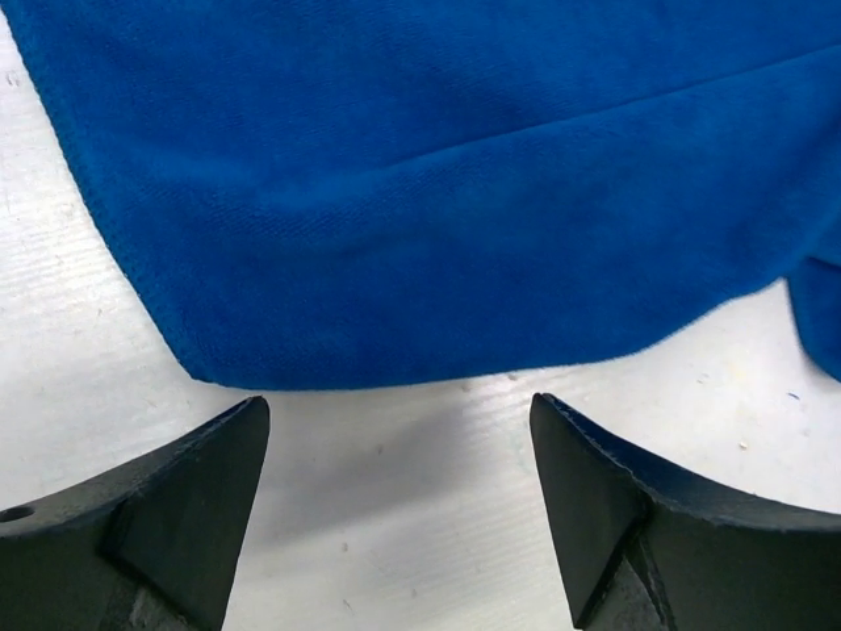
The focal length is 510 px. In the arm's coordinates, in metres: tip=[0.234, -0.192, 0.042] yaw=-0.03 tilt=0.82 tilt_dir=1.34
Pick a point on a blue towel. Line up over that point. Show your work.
Blue towel: pixel (343, 193)
Spot straight below the gripper: (387, 388)
Error right in the image ≈ -0.016 m
Error up in the image ≈ 0.063 m
Image right, in the arm's axes = (cos(yaw), sin(yaw)) = (cos(-0.03), sin(-0.03)) = (1.000, -0.030)
Image up, in the arm's axes = (-sin(yaw), cos(yaw)) = (0.030, 1.000)
Move = error right · image right + error up · image up = -0.016 · (1.000, -0.030) + 0.063 · (0.030, 1.000) = (-0.014, 0.063) m
Goal = tip + move = (0.234, -0.192) + (-0.014, 0.063) = (0.220, -0.129) m
Length of the move = √((-0.014)² + 0.063²) = 0.065 m
Lined up to begin with (within 0.02 m)? 0.065 ≥ 0.02, so no
